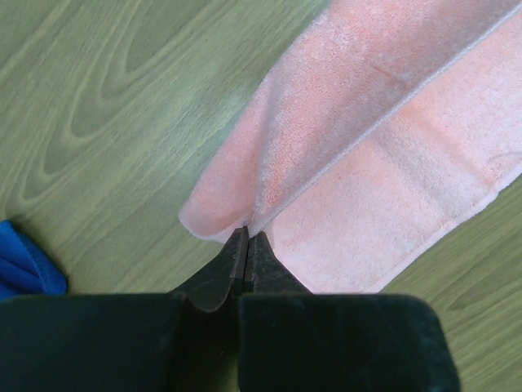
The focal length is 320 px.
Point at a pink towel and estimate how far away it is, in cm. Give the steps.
Pixel: (379, 135)
Endpoints: (276, 64), (488, 202)
Span in pixels = √((488 − 276)² + (202 − 64)²) = 253 px
Actual span ≈ 16.7 cm
Distance = focal length × actual span / span in pixels = 320 × 16.7 / 253 = 21.1 cm
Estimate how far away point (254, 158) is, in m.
0.203
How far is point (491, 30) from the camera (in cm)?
17.4
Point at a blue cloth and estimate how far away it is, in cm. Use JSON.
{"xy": [28, 273], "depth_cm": 23.1}
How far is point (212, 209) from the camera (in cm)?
22.0
